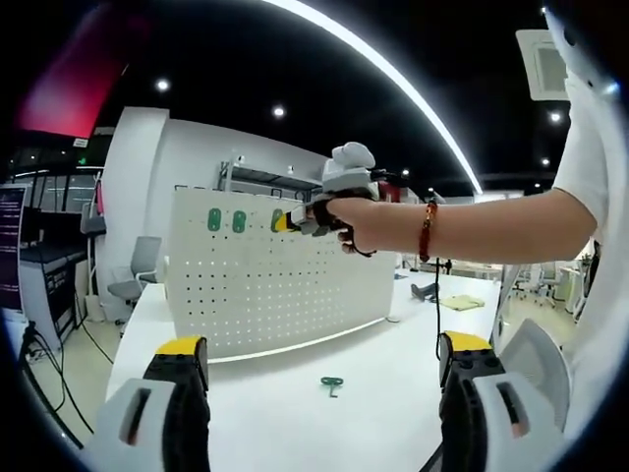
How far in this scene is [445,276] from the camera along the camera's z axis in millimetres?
1737

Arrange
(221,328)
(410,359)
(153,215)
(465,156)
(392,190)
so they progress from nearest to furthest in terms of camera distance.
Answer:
(221,328)
(410,359)
(153,215)
(465,156)
(392,190)

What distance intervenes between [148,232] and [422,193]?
6420mm

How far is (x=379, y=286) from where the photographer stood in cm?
70.1

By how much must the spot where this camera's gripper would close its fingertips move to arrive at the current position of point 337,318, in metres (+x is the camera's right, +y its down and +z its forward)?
(0.055, 0.178, 0.459)

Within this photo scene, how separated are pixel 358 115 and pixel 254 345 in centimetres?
326.9

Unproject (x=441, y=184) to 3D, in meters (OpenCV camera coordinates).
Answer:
(3.450, -1.593, 5.003)

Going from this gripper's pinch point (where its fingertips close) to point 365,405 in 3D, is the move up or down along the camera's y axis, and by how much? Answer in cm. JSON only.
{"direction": "down", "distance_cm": 24.7}

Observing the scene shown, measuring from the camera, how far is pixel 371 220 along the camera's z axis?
230mm

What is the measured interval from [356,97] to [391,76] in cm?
104.2

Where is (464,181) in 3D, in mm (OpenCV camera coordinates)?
(3764, -1543, 4298)

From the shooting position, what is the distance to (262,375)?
36.1 centimetres

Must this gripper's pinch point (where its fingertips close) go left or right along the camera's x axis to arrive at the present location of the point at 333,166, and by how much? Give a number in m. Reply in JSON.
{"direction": "right", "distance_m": 0.022}

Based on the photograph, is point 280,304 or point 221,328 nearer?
point 221,328

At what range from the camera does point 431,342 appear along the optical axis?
51.2 centimetres

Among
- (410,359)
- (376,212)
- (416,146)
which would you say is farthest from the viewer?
(416,146)

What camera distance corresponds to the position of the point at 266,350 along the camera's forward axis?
17.61 inches

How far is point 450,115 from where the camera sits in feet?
7.301

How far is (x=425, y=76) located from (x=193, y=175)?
317.5 cm

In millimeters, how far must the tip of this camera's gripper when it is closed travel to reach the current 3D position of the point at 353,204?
167

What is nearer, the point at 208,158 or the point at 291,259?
the point at 291,259

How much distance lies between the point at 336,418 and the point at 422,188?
622.1 cm

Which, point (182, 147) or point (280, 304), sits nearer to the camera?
point (280, 304)

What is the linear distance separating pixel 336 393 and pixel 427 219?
1.148 ft

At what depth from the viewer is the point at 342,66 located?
5.690ft

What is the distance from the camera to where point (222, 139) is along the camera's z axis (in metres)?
2.503

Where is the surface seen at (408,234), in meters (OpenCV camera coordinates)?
(0.089, -0.006, 0.197)
